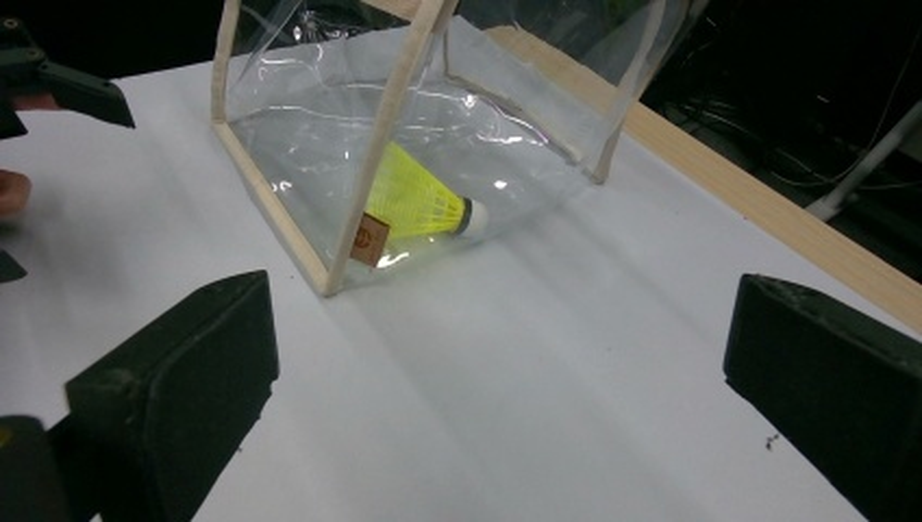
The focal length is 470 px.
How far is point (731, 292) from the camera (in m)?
0.330
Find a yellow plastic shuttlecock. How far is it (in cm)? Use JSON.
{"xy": [414, 203], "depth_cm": 29.1}
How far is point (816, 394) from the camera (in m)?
0.073
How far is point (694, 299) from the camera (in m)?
0.322
